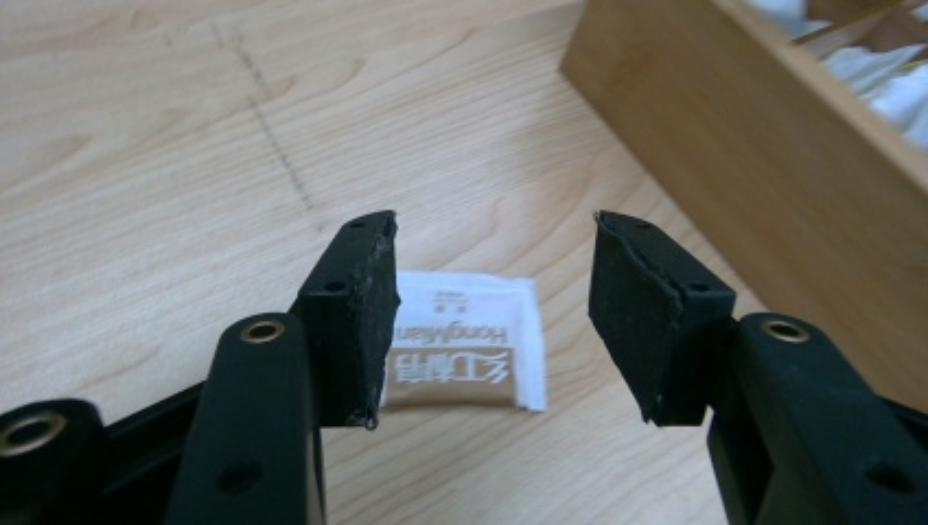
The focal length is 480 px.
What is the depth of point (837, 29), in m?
0.171
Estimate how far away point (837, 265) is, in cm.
16.5
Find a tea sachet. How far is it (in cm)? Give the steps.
Pixel: (460, 346)
Endpoints: (463, 401), (467, 274)
Size in pixels = √((467 - 463)² + (401 - 274)²) = 127 px
Real size ≈ 4.7 cm
Distance from the camera = focal length × real size / size in pixels = 480 × 4.7 / 127 = 17.8 cm
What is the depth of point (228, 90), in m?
0.203
